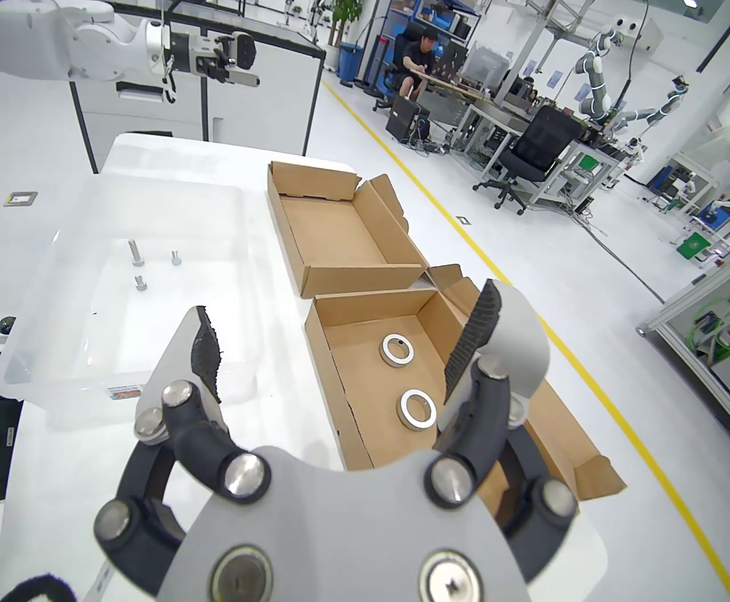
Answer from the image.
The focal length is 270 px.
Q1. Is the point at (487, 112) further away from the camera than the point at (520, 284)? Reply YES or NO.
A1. YES

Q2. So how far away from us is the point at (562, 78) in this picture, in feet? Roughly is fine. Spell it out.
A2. twelve feet

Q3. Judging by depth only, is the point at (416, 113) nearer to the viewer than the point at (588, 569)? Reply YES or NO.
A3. NO

